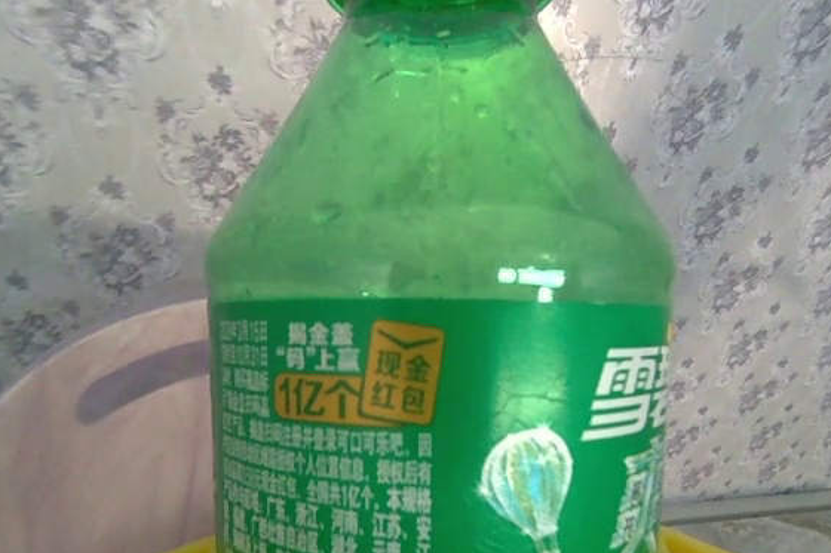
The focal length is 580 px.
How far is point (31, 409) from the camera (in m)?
0.264
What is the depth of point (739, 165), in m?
0.403
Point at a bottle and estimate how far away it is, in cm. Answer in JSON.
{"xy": [439, 266], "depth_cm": 5.3}
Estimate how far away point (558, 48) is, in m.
0.325
